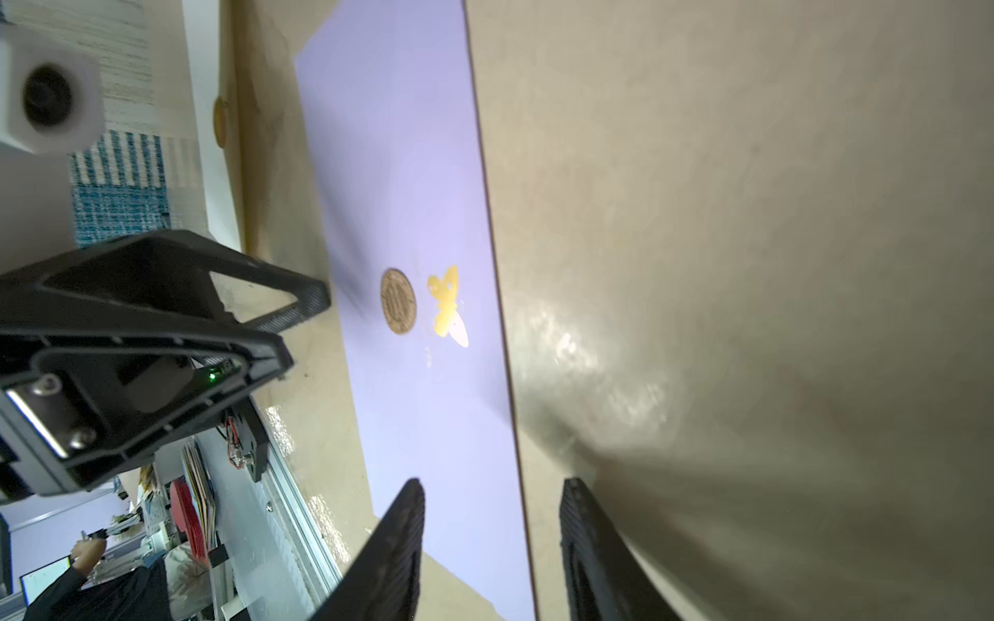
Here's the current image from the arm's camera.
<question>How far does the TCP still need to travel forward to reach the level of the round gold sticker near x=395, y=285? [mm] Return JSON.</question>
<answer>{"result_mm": 70}</answer>
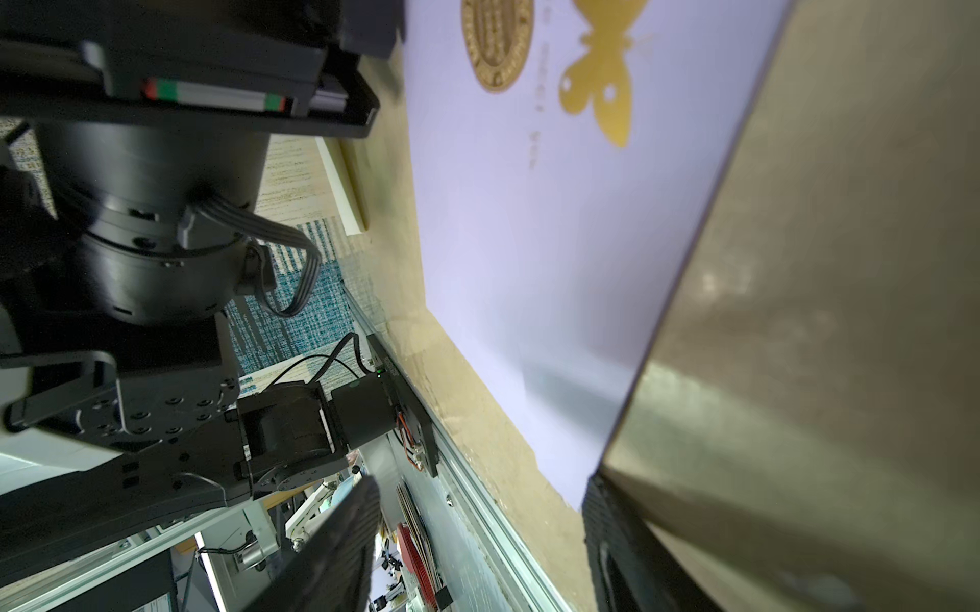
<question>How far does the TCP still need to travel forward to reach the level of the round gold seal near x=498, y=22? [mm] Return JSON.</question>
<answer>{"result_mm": 27}</answer>
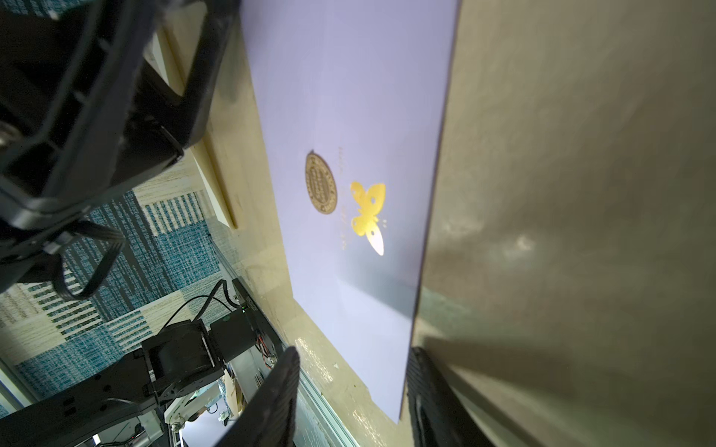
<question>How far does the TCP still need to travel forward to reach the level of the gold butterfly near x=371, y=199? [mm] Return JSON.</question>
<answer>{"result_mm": 19}</answer>
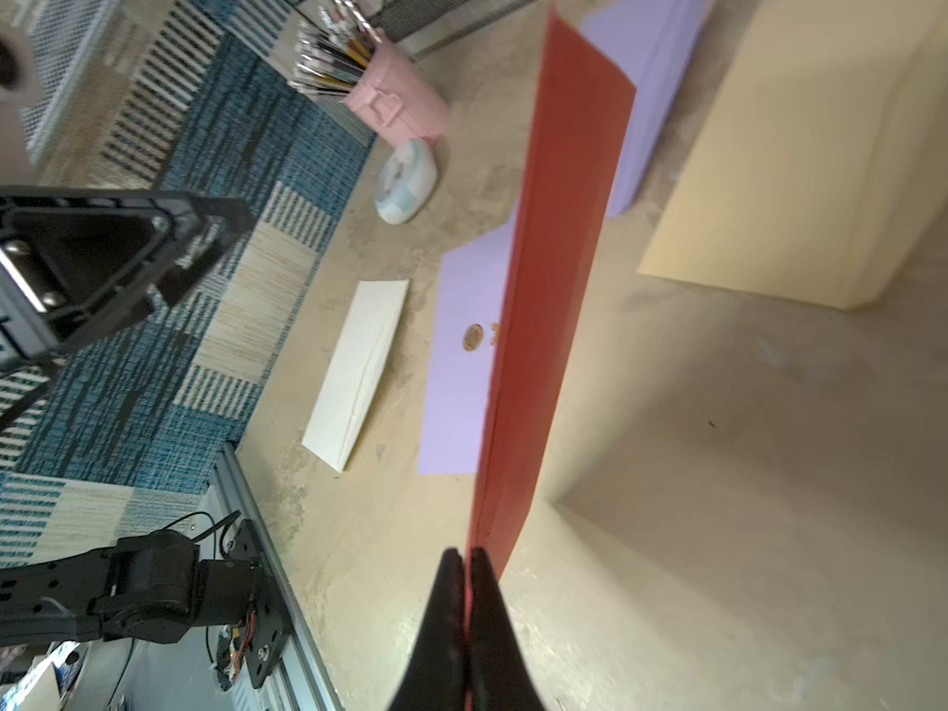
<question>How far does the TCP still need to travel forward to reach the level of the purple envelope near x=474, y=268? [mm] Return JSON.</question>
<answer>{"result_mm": 331}</answer>
